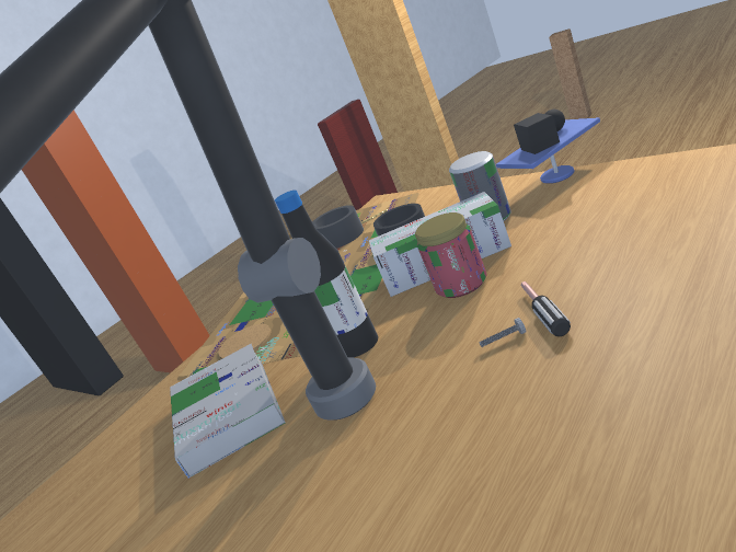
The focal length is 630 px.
- the coaster seen at (245, 337) distance from lens: 102.6 centimetres
- depth at the can seen at (479, 180): 99.5 centimetres
- the screwdriver seen at (548, 312) depth from viewpoint: 71.5 centimetres
- depth to the cube seen at (537, 133): 103.6 centimetres
